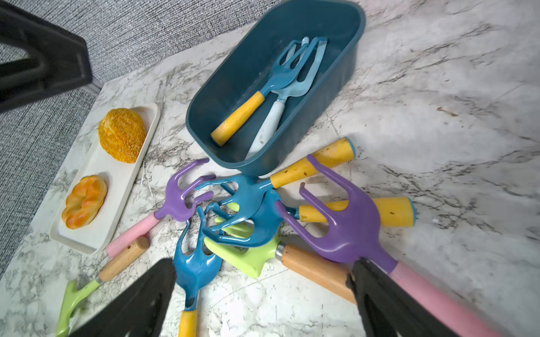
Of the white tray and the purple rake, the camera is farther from the white tray.
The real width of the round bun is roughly 0.098 m.
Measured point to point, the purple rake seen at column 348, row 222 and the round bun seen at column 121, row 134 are 0.431 m apart.
